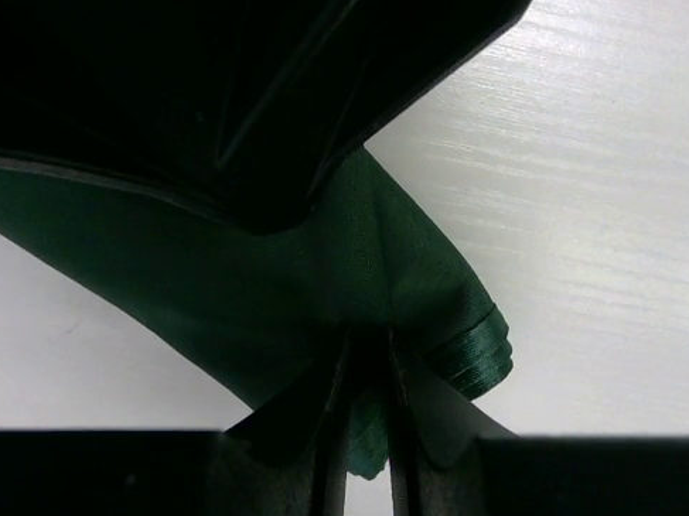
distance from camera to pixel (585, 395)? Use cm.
15.8 cm.
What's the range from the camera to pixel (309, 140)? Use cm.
9.2 cm.
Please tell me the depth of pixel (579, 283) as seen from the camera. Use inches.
5.7 in.
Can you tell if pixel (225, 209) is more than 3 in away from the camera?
Yes.
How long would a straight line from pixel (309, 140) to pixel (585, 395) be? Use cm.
11.7 cm.
